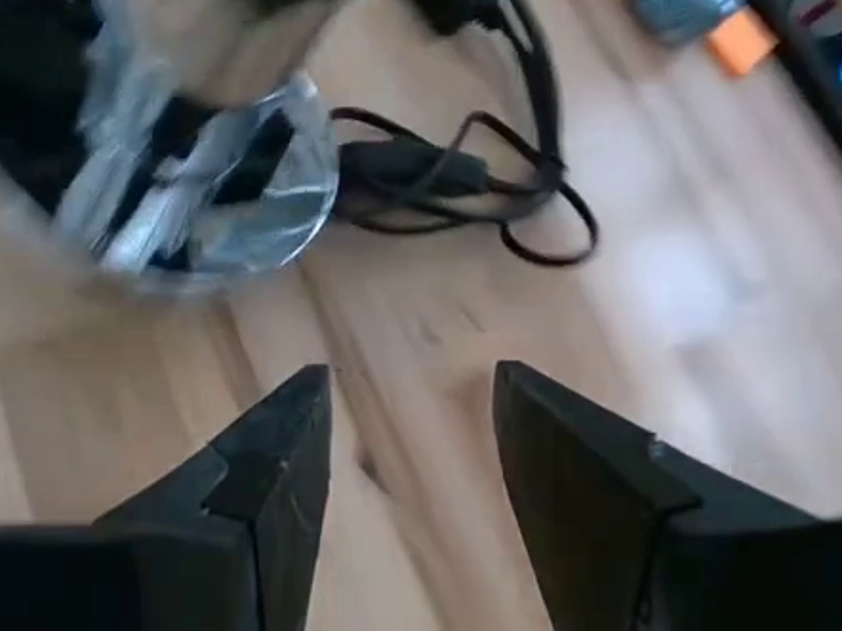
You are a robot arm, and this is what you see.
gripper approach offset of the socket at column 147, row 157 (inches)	2.5
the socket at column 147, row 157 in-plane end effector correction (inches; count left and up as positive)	(2.6, 1.3)
